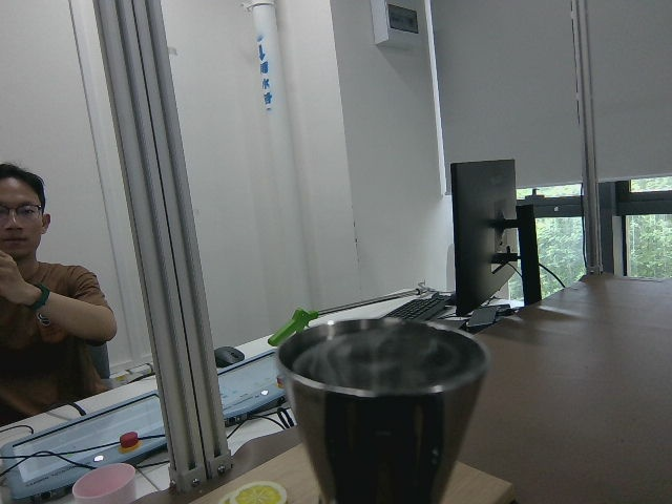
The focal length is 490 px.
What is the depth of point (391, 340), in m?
0.131
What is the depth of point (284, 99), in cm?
257.7
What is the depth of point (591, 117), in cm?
129.5
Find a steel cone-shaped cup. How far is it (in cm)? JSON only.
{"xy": [414, 366], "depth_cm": 12.7}
